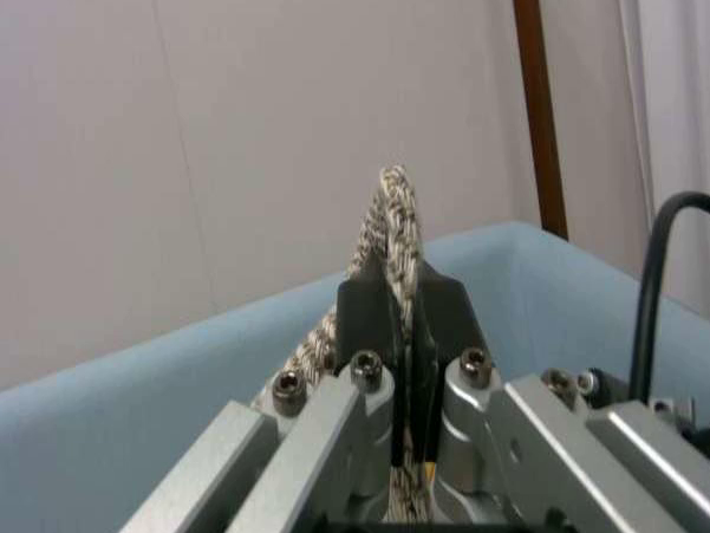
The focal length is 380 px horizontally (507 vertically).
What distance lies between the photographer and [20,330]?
0.653 m

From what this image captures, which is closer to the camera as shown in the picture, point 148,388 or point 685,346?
point 685,346

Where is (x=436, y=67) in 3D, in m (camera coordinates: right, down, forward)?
(0.181, -0.330, 0.855)

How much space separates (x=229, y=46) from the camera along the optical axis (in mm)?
729

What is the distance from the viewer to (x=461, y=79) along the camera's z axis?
0.874 m

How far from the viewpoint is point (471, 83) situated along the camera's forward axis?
2.898ft

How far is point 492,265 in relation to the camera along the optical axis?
717mm

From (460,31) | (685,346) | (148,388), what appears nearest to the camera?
(685,346)

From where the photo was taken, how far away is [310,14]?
766 mm

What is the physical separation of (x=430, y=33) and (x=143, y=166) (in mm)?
622

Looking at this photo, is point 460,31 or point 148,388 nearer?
point 148,388

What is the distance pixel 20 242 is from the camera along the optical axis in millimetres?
650

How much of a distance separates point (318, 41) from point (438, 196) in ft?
1.169

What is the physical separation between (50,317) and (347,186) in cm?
57.3

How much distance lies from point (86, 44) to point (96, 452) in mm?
535

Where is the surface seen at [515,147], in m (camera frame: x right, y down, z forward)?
(0.388, -0.216, 0.926)

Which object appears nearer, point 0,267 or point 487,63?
point 0,267

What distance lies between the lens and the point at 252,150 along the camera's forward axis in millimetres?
753

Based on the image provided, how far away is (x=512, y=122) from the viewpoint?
3.019 feet

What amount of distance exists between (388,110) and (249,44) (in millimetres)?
294

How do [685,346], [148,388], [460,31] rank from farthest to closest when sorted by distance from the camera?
[460,31] > [148,388] > [685,346]

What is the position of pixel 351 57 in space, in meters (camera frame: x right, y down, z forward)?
(-0.007, -0.323, 0.796)

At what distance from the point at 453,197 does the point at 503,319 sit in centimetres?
25.4
